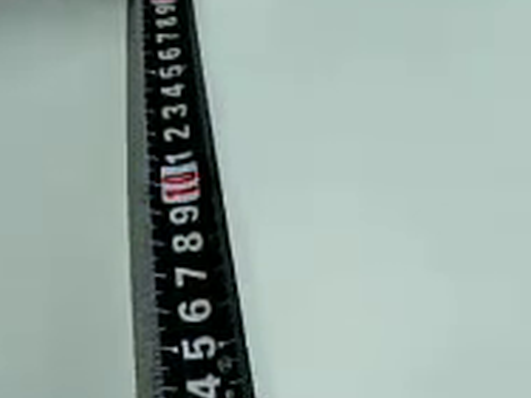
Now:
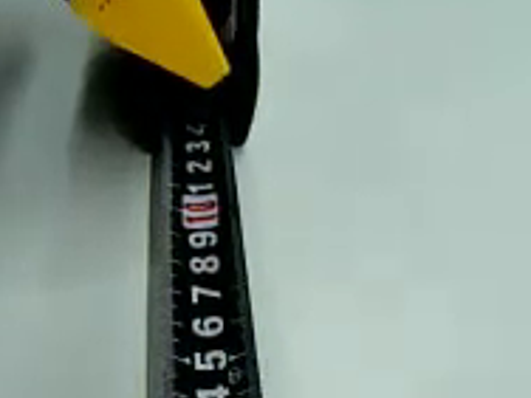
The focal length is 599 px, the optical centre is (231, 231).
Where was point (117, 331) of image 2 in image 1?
[97, 84]
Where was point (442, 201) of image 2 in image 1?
[359, 8]
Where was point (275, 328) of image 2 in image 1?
[221, 79]
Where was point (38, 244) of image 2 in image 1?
[33, 37]
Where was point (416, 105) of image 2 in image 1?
out of view
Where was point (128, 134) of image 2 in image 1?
out of view
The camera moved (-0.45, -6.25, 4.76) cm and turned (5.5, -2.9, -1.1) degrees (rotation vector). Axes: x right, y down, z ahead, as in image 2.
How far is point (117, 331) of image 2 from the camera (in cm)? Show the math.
Match in image 1: (97, 84)
Lens distortion: too large to triangulate
Depth by eye ~ 16.7 cm
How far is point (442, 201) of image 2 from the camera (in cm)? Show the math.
Match in image 1: (359, 8)
Lens distortion: too large to triangulate
Depth by eye ~ 20.3 cm
